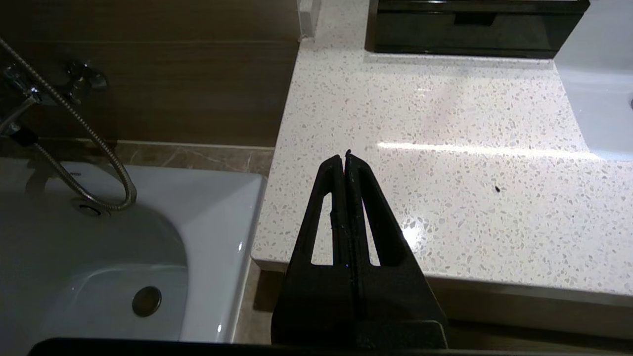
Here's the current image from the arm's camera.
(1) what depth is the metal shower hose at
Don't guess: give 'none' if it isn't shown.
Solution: 51.3 cm
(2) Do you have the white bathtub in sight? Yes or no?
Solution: yes
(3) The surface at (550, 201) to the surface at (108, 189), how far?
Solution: 68.3 cm
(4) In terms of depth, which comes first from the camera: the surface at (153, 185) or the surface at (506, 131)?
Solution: the surface at (506, 131)
